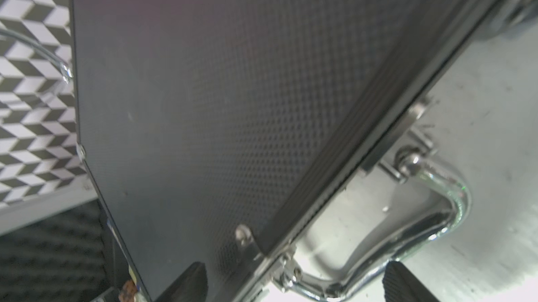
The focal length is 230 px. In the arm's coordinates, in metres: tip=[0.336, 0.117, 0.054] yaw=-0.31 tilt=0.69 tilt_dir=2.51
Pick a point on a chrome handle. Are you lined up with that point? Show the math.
Chrome handle: at (418, 165)
Where the gripper would land if lowered straight down: (286, 267)
Error right in the picture ≈ 0.037 m
Error up in the picture ≈ 0.040 m
Picture right, in the arm's axes = (cos(yaw), sin(yaw)) = (cos(-0.31), sin(-0.31)) = (0.952, -0.305)
Picture up, in the arm's axes = (-sin(yaw), cos(yaw)) = (0.305, 0.952)
Move = error right × picture right + error up × picture up = 0.037 × (0.952, -0.305) + 0.040 × (0.305, 0.952) = (0.047, 0.027) m
New position = tip + move = (0.336, 0.117) + (0.047, 0.027) = (0.383, 0.144) m
Length of the move = √(0.047² + 0.027²) = 0.054 m
Lined up (within 0.02 m)? 0.054 ≥ 0.02, so no
